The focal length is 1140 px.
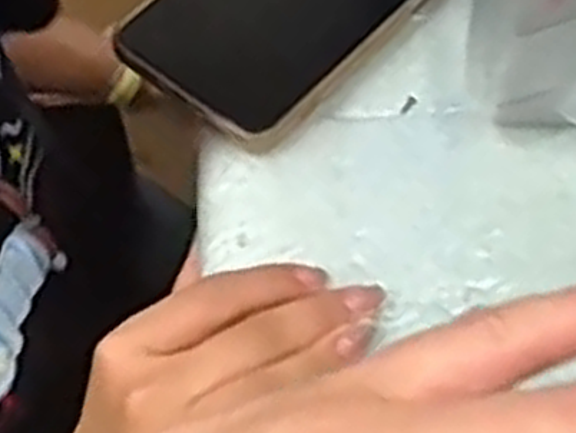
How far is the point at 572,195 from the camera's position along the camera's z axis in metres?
0.41

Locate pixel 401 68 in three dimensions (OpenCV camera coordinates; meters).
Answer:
(0.044, -0.057, 0.436)

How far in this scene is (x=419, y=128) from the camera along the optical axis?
42.1 cm

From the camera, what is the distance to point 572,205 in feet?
1.33

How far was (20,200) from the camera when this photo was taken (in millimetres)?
547

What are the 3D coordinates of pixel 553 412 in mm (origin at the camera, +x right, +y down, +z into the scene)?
(39, 28, 165)

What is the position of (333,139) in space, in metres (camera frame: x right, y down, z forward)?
(0.016, -0.028, 0.416)

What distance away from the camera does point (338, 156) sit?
1.351 ft

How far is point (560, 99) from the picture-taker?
1.312ft

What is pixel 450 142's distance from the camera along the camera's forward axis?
41.8cm

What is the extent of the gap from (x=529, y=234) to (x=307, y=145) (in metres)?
0.09

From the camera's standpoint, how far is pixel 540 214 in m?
0.40

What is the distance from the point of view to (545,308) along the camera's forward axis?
0.618 feet
